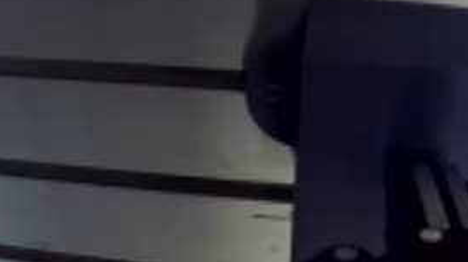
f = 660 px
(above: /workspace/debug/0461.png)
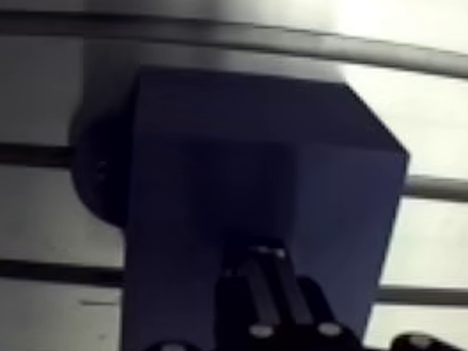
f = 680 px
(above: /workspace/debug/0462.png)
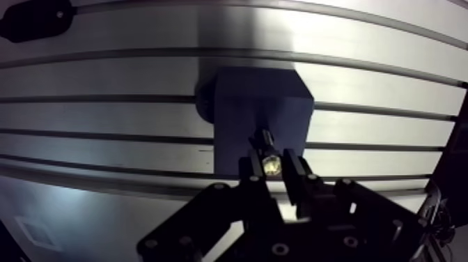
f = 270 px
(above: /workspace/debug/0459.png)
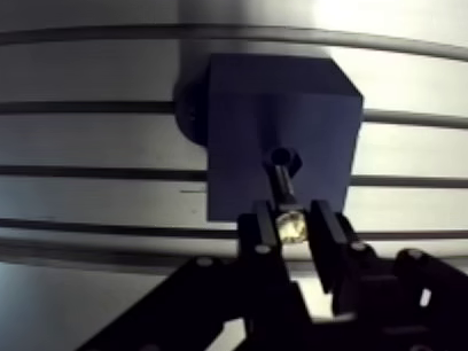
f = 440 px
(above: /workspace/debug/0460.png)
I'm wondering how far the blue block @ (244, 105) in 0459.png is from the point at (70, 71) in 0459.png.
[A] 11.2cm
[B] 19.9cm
B
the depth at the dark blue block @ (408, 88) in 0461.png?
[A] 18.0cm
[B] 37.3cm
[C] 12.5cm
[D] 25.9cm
A
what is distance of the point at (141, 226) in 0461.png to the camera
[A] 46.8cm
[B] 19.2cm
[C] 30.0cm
C
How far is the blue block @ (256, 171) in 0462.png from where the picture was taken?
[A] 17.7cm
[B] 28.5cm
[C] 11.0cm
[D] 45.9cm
A
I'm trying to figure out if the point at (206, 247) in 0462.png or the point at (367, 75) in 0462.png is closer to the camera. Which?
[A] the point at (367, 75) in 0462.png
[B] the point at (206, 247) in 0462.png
B
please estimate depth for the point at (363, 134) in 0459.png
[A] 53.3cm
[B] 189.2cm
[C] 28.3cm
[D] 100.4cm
C
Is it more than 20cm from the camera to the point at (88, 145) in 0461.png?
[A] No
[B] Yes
B
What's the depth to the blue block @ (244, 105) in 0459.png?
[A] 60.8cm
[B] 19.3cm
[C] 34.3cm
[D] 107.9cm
B
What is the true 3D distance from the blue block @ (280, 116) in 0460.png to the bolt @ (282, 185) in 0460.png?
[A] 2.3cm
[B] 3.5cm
B
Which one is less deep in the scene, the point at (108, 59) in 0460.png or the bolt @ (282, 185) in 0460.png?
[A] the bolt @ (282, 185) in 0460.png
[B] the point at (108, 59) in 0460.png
A
